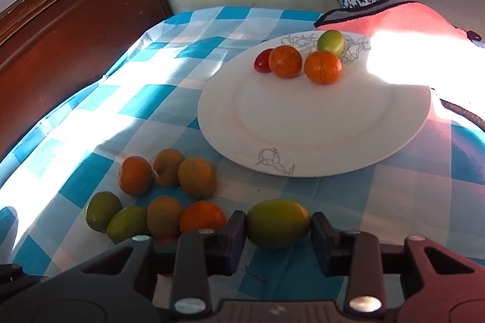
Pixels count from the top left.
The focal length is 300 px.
(1) How wide is the orange at (322, 68) where the fingers would close on it (m)? Round it.
Solution: 0.03 metres
(2) whats closer to the camera the green fruit at (277, 223) or the white plate
Solution: the green fruit
(3) Any idea how far the orange at (322, 68) is from the green fruit at (277, 223) (m)? Round it.
Solution: 0.16 metres
(4) Give me the depth of the orange at (322, 68). (in m) Round it.
Solution: 0.25 metres
